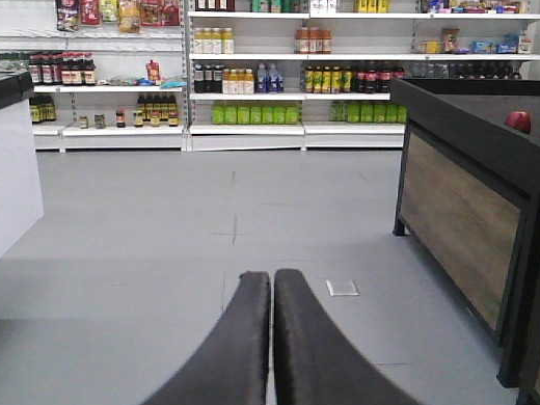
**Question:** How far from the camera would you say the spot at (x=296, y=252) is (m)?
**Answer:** Approx. 2.302 m

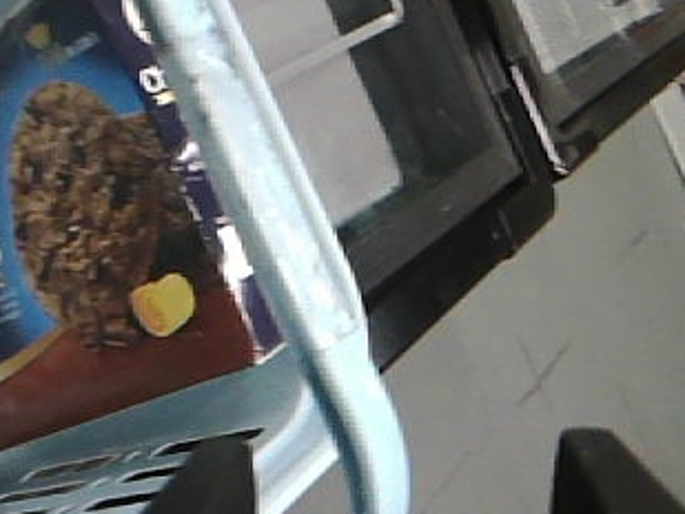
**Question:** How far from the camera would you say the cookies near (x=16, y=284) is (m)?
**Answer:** Approx. 0.346 m

